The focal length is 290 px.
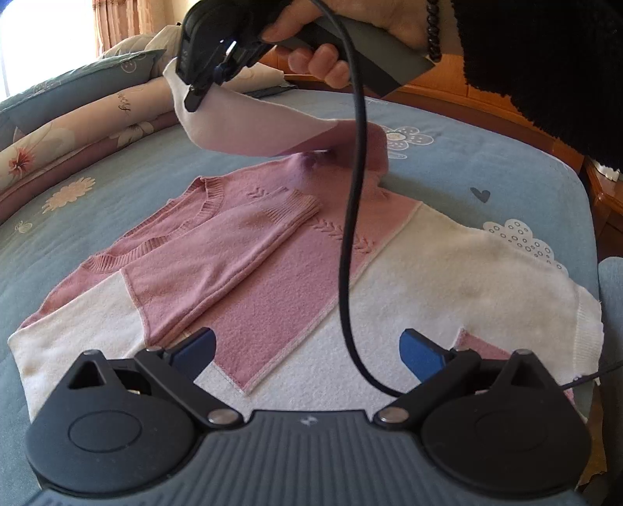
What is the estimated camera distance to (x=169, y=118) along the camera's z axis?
0.745 m

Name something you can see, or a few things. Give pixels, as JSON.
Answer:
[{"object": "black cable", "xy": [351, 234]}]

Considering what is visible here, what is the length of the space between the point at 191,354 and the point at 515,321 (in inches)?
9.96

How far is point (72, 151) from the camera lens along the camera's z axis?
54.1cm

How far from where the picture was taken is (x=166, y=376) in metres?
0.075

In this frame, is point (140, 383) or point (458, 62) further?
point (458, 62)

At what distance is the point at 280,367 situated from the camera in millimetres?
195

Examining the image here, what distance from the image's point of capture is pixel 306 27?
0.143 metres

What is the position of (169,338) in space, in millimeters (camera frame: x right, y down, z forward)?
(-112, 62, 211)

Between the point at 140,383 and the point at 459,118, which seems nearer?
the point at 140,383

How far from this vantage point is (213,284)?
0.253 meters

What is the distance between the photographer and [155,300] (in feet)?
0.803

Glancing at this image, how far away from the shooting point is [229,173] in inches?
16.20

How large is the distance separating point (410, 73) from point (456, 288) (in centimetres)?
18.5

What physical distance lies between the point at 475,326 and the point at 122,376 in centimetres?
24.1

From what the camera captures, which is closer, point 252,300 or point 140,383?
point 140,383

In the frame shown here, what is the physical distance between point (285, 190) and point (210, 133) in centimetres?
12.5

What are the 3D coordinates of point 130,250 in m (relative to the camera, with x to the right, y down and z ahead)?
(-0.216, -0.015, 0.304)
